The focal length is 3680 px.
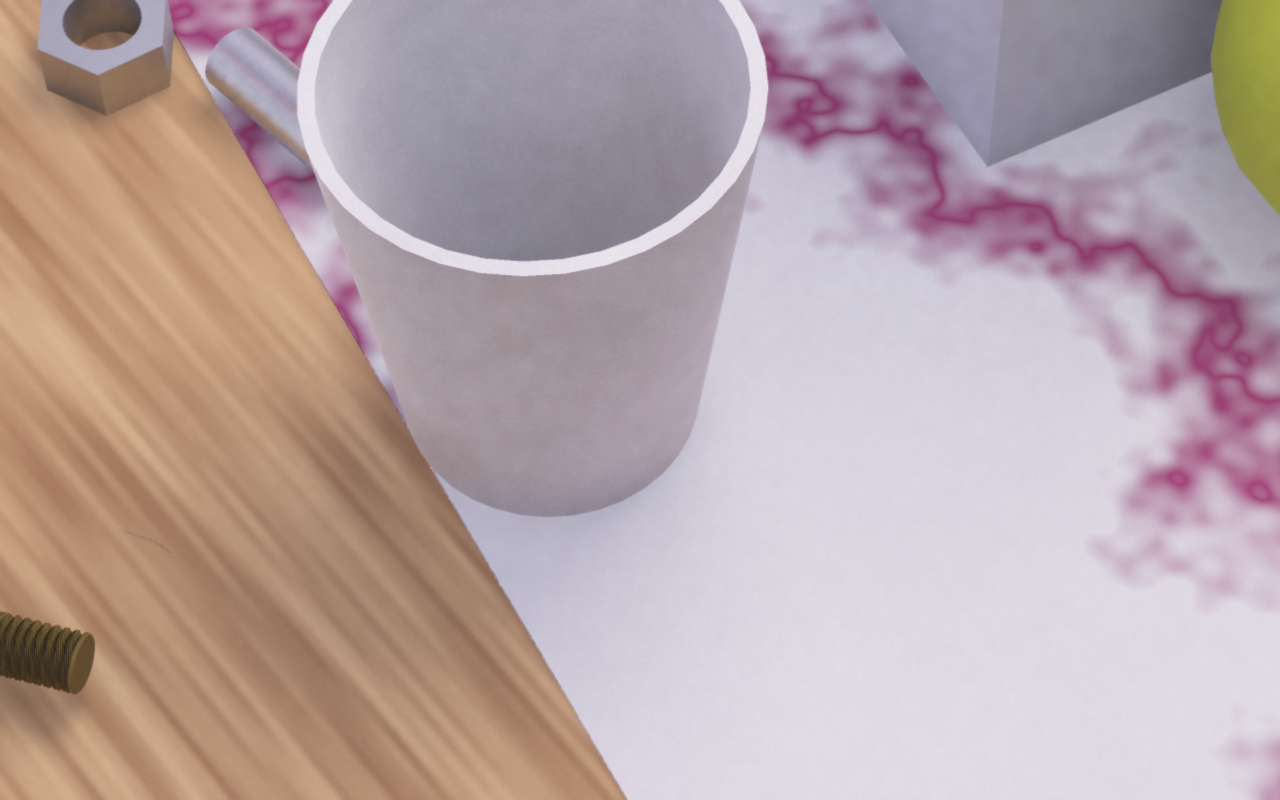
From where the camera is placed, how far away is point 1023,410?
2.344 ft

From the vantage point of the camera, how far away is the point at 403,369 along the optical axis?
26.47 inches

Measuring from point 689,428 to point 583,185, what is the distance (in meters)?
0.051

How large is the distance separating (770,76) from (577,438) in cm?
12.2

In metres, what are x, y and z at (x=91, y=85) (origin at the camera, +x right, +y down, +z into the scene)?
(-0.112, -0.064, 0.754)

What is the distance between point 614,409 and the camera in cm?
66.8

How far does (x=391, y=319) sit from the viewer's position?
654 mm

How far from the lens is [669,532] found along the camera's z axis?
0.700 m

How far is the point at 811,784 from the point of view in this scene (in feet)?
2.193

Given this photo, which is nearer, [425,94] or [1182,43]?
[425,94]

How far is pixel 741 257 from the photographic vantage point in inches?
29.00

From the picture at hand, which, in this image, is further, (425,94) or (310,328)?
(310,328)

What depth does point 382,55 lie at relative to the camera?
0.668m

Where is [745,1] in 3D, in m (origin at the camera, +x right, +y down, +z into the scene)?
(0.022, -0.084, 0.775)

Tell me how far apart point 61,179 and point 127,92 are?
0.023 meters

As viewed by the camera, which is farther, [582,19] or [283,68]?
[283,68]

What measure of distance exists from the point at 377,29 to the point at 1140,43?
16.7cm
